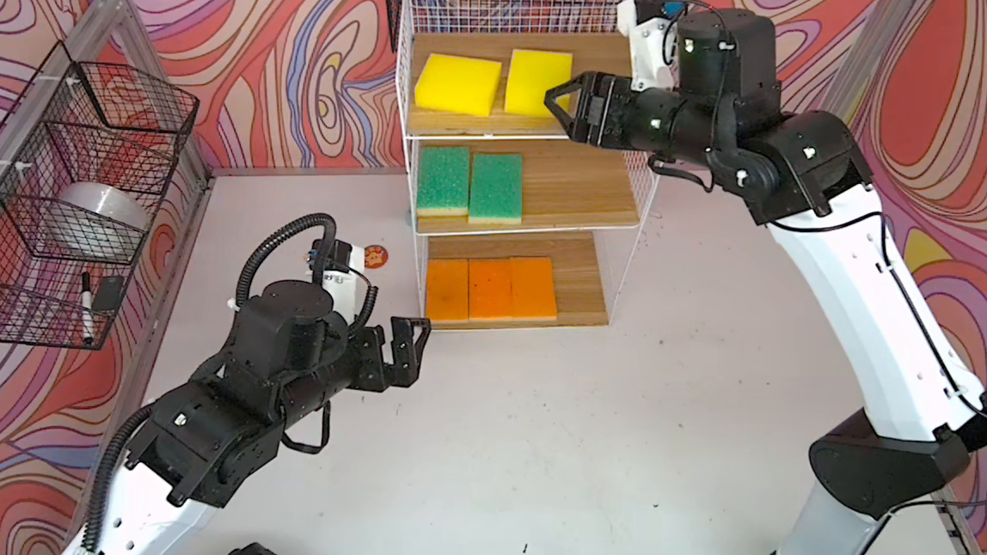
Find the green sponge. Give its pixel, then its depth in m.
(444, 179), 0.852 m
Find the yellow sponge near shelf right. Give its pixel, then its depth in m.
(446, 82), 0.718 m
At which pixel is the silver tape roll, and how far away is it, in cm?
(105, 210), 73.4 cm
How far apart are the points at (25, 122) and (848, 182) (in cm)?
86.5
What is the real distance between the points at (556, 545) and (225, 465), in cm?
51.5
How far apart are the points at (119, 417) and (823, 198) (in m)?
0.98
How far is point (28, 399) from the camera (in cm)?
79.2
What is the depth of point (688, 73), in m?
0.50
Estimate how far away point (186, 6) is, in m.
1.00
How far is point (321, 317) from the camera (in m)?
0.50
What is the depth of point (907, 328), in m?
0.44
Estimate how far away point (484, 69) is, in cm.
73.0
